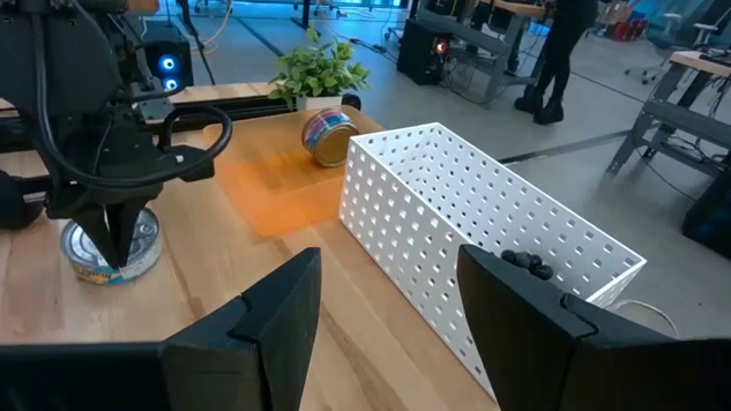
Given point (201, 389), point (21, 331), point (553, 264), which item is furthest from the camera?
point (553, 264)

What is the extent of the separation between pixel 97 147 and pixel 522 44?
3799 mm

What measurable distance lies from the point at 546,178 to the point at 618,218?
46.4cm

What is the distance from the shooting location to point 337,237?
1.556 feet

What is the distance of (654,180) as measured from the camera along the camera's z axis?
2.642 m

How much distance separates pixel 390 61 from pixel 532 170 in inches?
82.34

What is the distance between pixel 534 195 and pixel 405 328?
197mm

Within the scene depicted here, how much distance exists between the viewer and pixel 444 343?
374mm

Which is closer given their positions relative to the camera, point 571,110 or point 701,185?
point 701,185

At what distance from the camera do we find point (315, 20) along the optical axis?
4693 mm

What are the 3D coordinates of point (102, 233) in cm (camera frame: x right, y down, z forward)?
(-22.4, 2.4, 31.5)

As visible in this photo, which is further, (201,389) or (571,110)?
(571,110)

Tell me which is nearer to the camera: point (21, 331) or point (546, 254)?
point (21, 331)

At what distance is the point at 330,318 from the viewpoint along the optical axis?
0.378m

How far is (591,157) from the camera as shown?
9.187 ft

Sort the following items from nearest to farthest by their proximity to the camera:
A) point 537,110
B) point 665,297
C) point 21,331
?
point 21,331
point 665,297
point 537,110

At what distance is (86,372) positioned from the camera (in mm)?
34

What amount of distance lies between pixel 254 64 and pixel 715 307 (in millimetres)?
3449

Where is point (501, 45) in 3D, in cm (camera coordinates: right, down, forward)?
(110.2, -129.4, 302.1)

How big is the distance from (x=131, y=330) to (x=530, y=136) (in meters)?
3.053

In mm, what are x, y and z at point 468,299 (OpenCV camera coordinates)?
(27, 25, 99)

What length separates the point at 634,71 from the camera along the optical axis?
489.1 cm

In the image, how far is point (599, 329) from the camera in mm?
62
